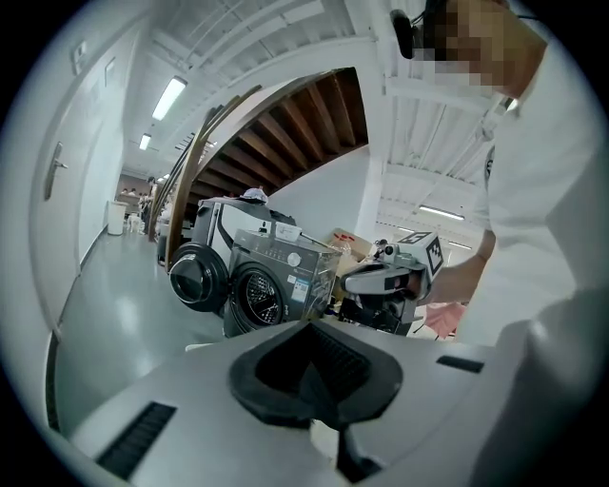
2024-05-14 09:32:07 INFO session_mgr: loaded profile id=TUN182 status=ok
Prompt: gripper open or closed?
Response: Looks closed, or nearly so

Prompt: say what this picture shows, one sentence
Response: A fisheye wrist-camera view of an indoor space with a front-loading washing machine standing open near a wooden staircase, and a person in white on the right holding a device with a black-and-white marker on it.

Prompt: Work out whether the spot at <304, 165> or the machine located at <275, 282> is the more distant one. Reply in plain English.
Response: The spot at <304, 165>, I'd say.

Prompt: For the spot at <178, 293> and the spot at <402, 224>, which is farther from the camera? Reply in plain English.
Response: It's the spot at <402, 224>.

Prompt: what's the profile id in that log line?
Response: TUN182

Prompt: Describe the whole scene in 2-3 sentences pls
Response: A fisheye view looks into a bright white room with a shiny grey floor, a white door on the left and a wooden staircase in the middle. Below the stairs is a grey front-loading washer with its round door swung open, with other items around it. A person in a white top stands on the right with a marker-tagged device at their hand, and the camera's own grey and black gripper fills the bottom.

